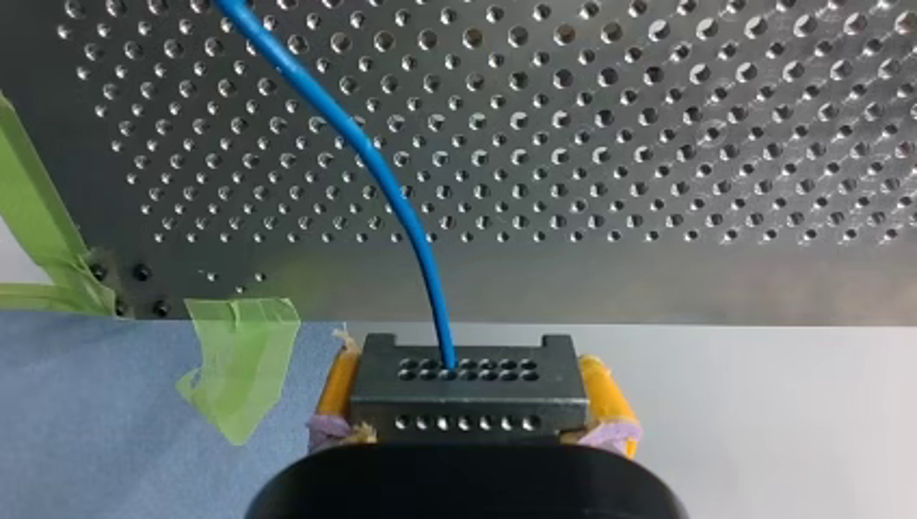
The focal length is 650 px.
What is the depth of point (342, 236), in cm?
37.0
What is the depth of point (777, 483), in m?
0.592
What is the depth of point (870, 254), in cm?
34.9
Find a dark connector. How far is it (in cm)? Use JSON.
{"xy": [468, 386], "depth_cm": 11.4}
